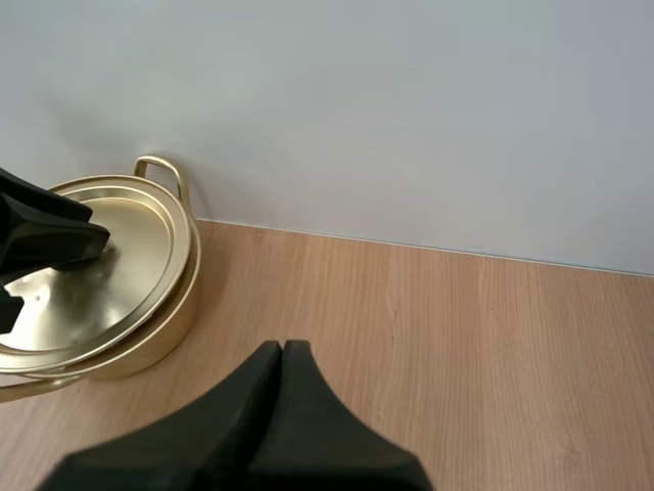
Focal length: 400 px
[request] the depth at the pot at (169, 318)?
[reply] I'd say 0.277 metres.
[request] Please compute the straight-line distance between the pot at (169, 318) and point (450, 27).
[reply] About 0.256 metres apart.
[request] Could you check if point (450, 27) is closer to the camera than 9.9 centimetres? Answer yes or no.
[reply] No
